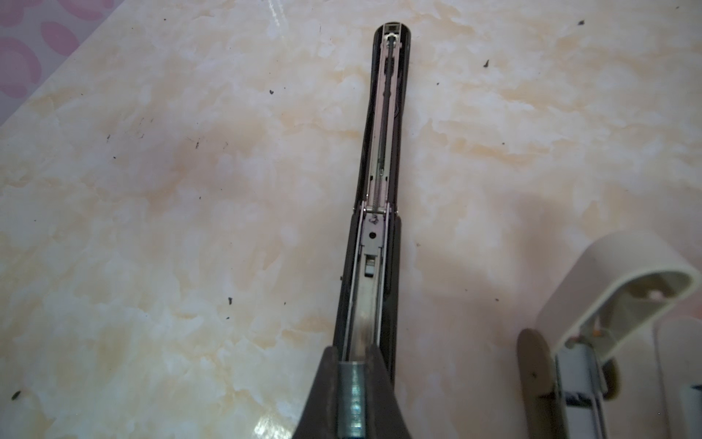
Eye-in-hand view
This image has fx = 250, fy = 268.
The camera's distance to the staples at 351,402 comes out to 7 cm.
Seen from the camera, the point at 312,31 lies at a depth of 23 cm.
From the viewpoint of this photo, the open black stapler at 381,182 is 15 cm away.
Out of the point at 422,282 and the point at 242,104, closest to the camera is the point at 422,282.
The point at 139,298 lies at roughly 17 cm from the camera.
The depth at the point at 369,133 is 17 cm.
